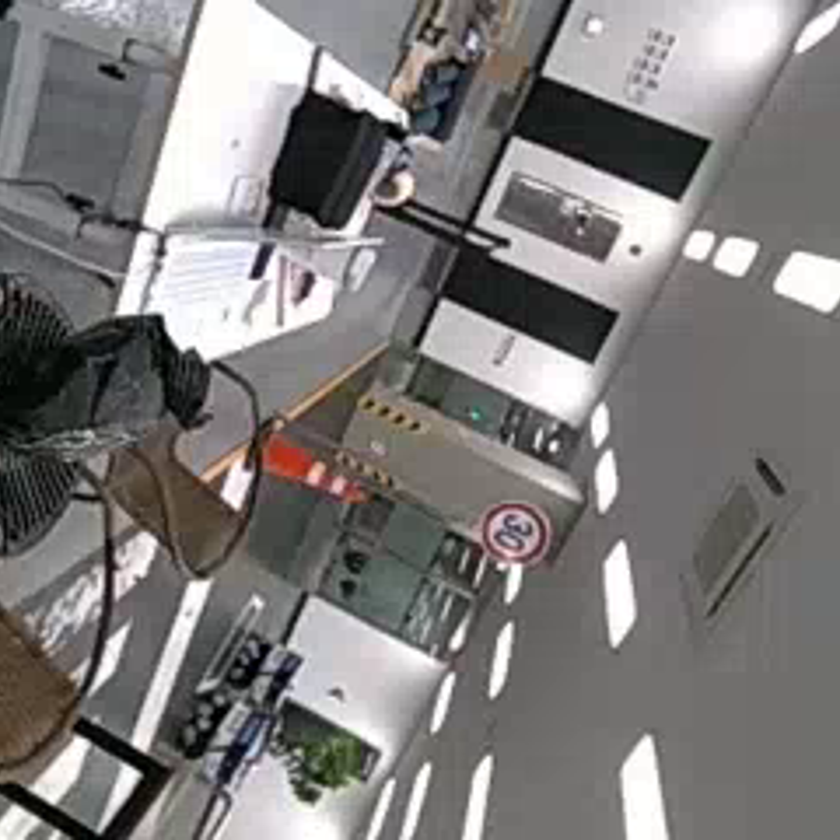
**Question:** Which direction, left or right from the camera's perspective, does the traffic cone travel if someone pushes it directly away from the round sign?
**Answer:** left

**Question:** If someone named the wrong side of the round sign for the traffic cone from the camera's view, which side would the error say: left or right?
**Answer:** right

